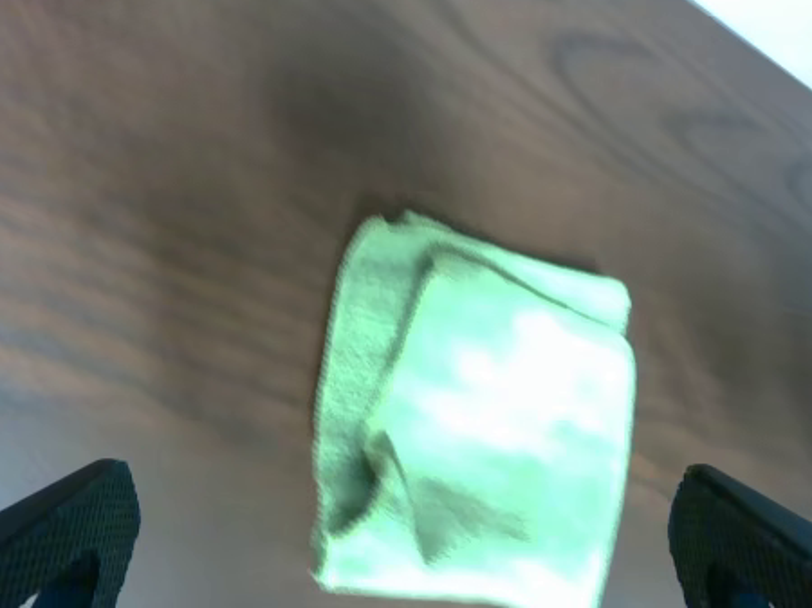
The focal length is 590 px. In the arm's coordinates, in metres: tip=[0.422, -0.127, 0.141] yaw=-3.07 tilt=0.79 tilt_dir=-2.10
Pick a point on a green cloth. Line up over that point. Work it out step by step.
Green cloth: pixel (475, 394)
Spot straight below the gripper: (197, 427)
Error right in the image ≈ 0.111 m
Error up in the image ≈ 0.014 m
Image right, in the arm's axes = (cos(yaw), sin(yaw)) = (cos(-3.07), sin(-3.07)) = (-0.997, -0.072)
Image up, in the arm's axes = (-sin(yaw), cos(yaw)) = (0.072, -0.997)
Move = error right * image right + error up * image up = 0.111 * (-0.997, -0.072) + 0.014 * (0.072, -0.997) = (-0.110, -0.022) m
Target = tip + move = (0.422, -0.127) + (-0.110, -0.022) = (0.312, -0.149) m
Length of the move = sqrt((-0.110)^2 + (-0.022)^2) = 0.112 m
Lined up before moving (within 0.02 m)? 0.112 >= 0.02, so no
